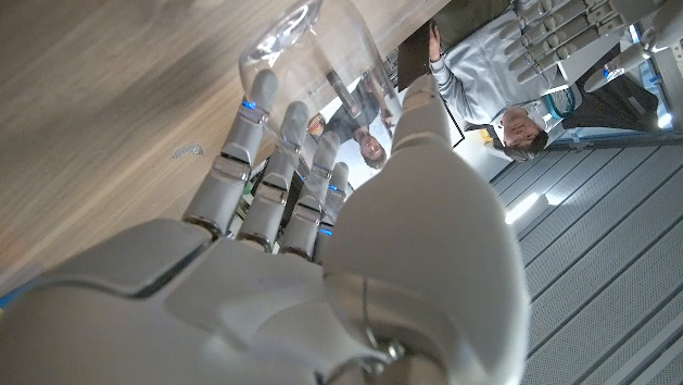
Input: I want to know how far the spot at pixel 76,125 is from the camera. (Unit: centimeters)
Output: 11.5 cm
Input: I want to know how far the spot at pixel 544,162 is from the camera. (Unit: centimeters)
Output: 241.3 cm
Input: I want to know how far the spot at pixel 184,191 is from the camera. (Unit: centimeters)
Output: 35.4 cm
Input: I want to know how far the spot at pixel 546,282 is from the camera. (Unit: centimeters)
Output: 152.6 cm
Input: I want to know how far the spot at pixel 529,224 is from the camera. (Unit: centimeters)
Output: 195.3 cm
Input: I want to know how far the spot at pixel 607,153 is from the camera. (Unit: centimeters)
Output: 199.6 cm
